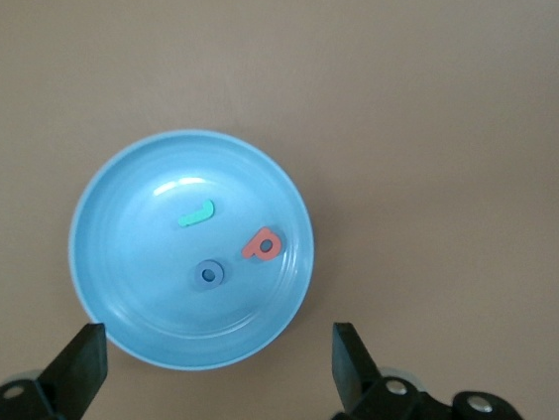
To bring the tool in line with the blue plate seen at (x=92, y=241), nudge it left.
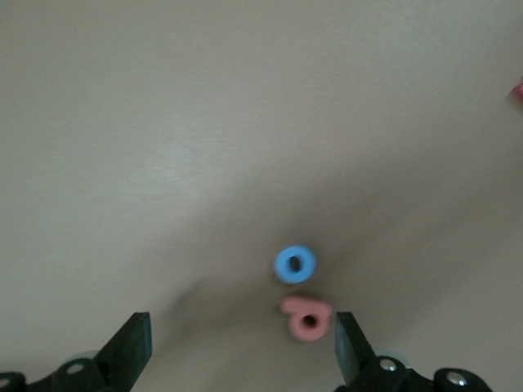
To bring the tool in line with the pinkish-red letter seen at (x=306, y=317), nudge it right.
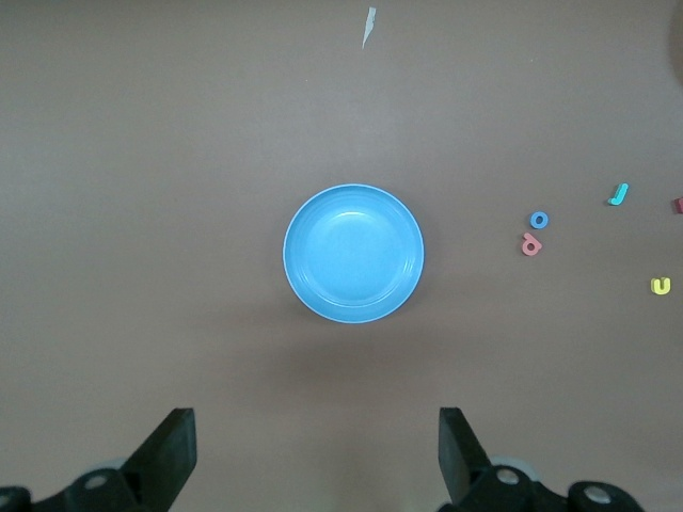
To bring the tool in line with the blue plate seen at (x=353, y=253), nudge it right.
